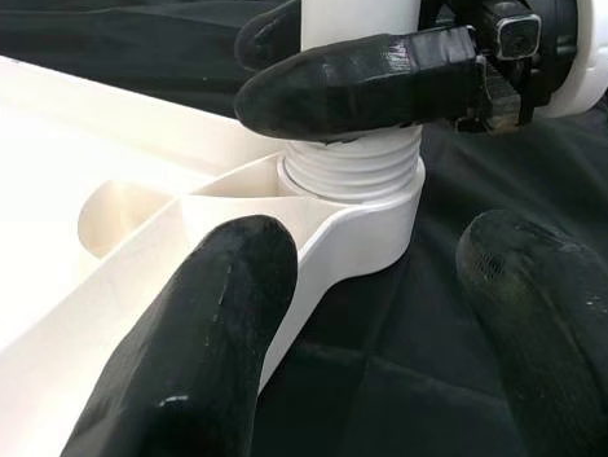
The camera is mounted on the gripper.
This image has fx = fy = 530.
I want to know how far the spot at pixel (377, 232) is from the camera.
A: 203 millimeters B: 115 millimeters C: 65 millimeters

A: 203 millimeters

For this image, is the camera closer to the spot at pixel (353, 52) or not, when compared with the corner socket at (346, 168)?
A: No B: Yes

B: Yes

How do the spot at pixel (569, 156) and the spot at pixel (499, 355) compare, which is closer to the camera?
A: the spot at pixel (569, 156) B: the spot at pixel (499, 355)

B: the spot at pixel (499, 355)

Tell me the distance between the camera and the spot at pixel (198, 133).
A: 242 millimeters B: 121 millimeters

A: 242 millimeters

distance camera the spot at pixel (186, 342)
A: 63 millimeters B: 6 millimeters C: 13 millimeters D: 29 millimeters

A: 63 millimeters

Where along the depth axis is the spot at pixel (585, 359), counting from the camera?
A: 7 millimeters B: 59 millimeters C: 14 millimeters D: 28 millimeters

B: 59 millimeters

